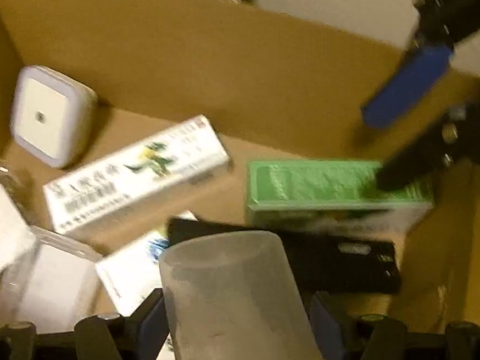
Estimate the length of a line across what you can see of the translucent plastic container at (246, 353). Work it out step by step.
True size ≈ 4.5 cm
Opposite edges: (172, 340), (306, 316)
Apparent size = √((306 − 172)² + (340 − 316)²) = 136 px
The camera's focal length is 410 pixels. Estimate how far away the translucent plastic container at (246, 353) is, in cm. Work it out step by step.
Distance from the camera = focal length × true size ÷ apparent size = 410 × 4.5 ÷ 136 = 13.6 cm
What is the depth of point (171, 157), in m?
0.271
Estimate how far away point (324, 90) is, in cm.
23.5
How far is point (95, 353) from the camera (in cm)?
8.1
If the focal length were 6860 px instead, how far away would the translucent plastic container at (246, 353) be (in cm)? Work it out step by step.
Distance from the camera = focal length × true size ÷ apparent size = 6860 × 4.5 ÷ 136 = 227.0 cm
